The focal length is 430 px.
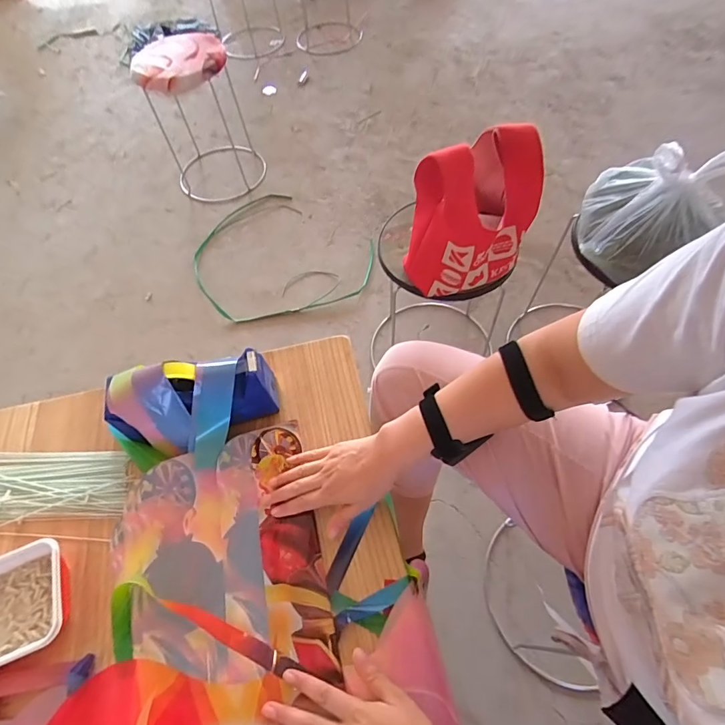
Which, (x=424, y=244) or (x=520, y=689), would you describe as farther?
(x=520, y=689)

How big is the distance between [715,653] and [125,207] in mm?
1996

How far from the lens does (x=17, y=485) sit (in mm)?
580

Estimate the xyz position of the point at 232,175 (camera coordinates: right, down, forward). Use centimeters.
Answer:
(-51.2, -73.6, 168.0)

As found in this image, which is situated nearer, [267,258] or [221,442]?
[221,442]

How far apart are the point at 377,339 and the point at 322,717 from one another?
0.95m

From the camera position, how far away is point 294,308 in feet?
4.42

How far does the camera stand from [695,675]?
0.743ft

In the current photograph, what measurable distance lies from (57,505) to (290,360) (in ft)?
1.20

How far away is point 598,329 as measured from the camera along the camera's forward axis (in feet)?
1.10

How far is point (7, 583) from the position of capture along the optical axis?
0.51 metres

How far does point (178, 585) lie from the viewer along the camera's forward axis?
0.51m

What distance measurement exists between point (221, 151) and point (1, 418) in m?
1.48

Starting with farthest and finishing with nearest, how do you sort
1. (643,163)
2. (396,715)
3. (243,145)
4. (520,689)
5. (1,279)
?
1. (243,145)
2. (1,279)
3. (520,689)
4. (643,163)
5. (396,715)

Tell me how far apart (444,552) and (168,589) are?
26.73 inches

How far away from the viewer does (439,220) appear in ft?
2.21

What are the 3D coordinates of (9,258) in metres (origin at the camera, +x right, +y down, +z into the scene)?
(-1.277, -0.376, 1.540)

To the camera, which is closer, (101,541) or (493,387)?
(493,387)

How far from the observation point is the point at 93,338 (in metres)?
1.32

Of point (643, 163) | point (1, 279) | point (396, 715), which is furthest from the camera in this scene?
point (1, 279)

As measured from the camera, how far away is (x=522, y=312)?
1.28m

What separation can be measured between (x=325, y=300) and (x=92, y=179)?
1173 mm

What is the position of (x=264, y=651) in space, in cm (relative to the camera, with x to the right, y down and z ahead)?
(-10.8, 31.8, 46.8)
